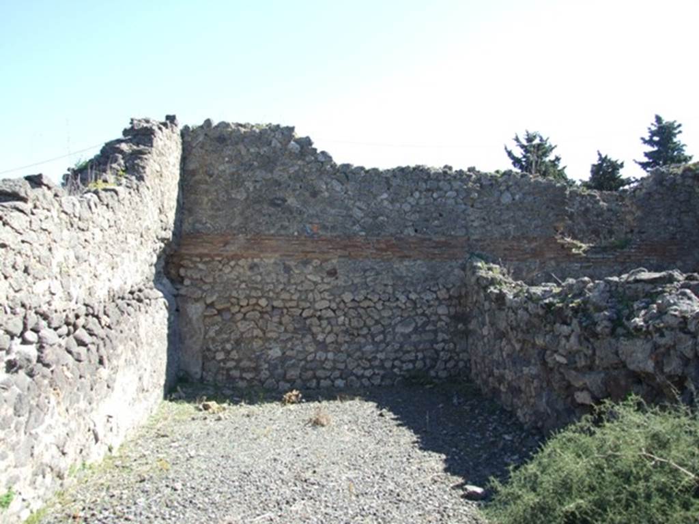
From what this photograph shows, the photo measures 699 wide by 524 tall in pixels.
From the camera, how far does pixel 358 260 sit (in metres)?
10.0

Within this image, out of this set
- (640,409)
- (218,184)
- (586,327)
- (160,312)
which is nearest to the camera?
(640,409)

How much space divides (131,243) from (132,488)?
314cm

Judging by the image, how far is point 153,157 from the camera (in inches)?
328

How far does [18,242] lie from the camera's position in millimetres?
4480

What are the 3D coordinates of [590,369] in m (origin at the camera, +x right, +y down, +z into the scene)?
(2.27, 1.01, 5.82)

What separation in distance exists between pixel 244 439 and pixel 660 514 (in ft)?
15.1

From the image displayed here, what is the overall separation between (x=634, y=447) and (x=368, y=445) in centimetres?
335

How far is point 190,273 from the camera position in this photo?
9602mm

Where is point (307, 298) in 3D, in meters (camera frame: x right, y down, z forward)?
(-0.66, 0.58, 9.79)

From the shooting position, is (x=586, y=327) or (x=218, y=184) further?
(x=218, y=184)

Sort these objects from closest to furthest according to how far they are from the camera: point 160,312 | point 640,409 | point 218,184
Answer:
1. point 640,409
2. point 160,312
3. point 218,184

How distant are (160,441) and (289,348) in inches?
128

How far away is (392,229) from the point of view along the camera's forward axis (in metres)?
10.2

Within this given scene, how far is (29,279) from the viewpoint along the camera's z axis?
4.61 m

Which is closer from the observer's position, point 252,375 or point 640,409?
point 640,409

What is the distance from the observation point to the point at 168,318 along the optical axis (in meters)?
8.88

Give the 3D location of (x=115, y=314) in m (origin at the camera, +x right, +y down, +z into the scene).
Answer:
(-2.47, 0.56, 6.52)

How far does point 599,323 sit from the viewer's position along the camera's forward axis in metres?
5.75

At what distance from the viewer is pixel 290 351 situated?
31.8 ft

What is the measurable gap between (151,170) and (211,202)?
5.70 ft

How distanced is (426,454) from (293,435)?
161cm
